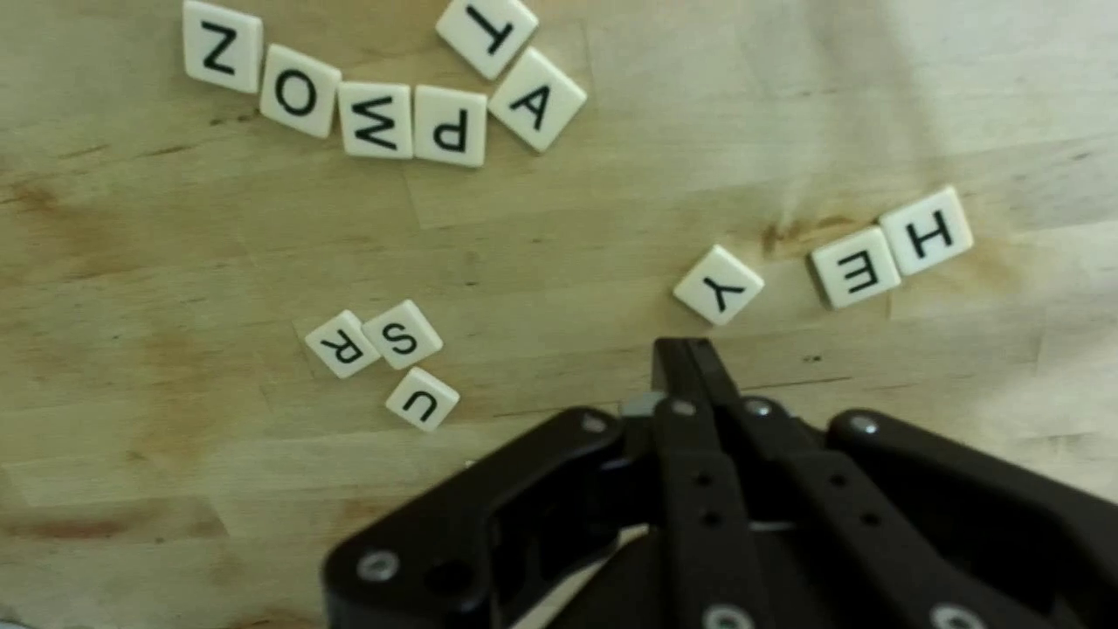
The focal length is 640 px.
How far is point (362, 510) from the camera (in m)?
0.243
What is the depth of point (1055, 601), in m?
0.091
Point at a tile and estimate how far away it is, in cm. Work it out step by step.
Position in the image: (300, 79)
Edge pixels: (264, 78), (334, 104)
Span in the image = √((334 − 264)² + (104 − 78)²) = 75 px
Physical span ≈ 1.9 cm
Distance from the camera = focal length × physical span ÷ span in the image = 640 × 1.9 ÷ 75 = 16.2 cm
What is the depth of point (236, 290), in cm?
20.2
